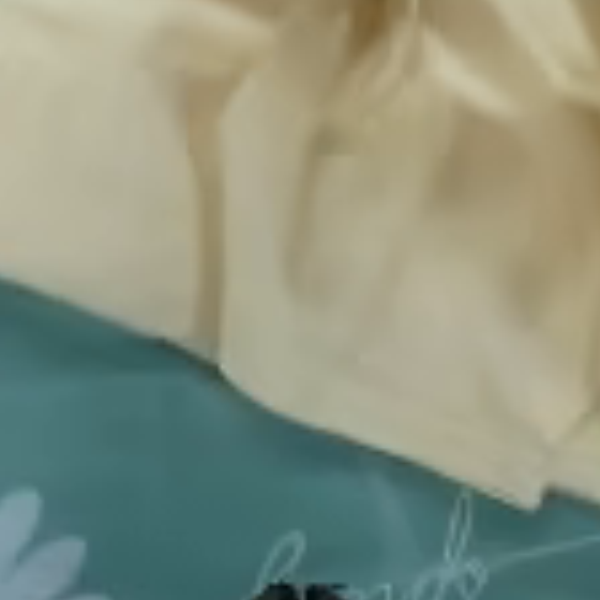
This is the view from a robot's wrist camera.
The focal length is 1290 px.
For this image, determine the depth of the spot at (104, 83).
Around 14.2 inches
How far off is the spot at (104, 83) from the spot at (468, 361)?
Around 5.4 inches
distance from camera to the spot at (452, 125)?
Around 16.0 inches
What's the distance between the spot at (452, 125) and the spot at (18, 66)?
Around 5.3 inches
Along the viewing direction, how far away is the spot at (436, 56)?
Around 16.0 inches
Figure out whether the spot at (8, 265) or the spot at (468, 361) is nearer the camera.
The spot at (8, 265)
